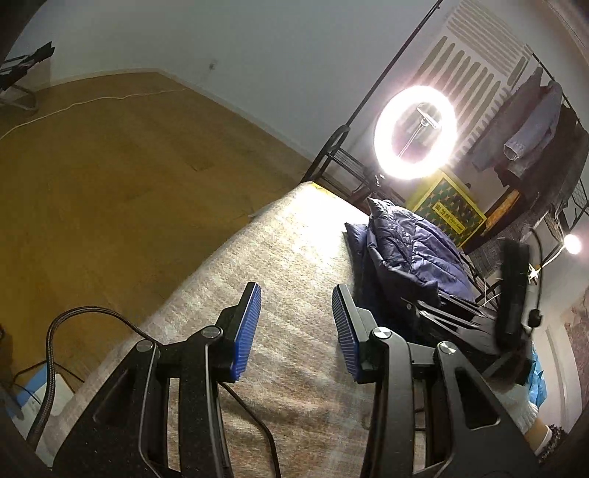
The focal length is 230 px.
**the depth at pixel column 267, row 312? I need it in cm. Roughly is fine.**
22 centimetres.

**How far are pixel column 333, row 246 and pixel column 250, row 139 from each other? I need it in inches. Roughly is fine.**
45 inches.

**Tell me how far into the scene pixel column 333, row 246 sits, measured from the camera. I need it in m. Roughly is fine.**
0.36 metres.

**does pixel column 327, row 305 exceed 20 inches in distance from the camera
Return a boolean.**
False

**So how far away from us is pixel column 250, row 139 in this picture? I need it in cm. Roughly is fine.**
129 centimetres.

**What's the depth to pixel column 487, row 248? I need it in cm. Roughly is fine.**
75 centimetres.

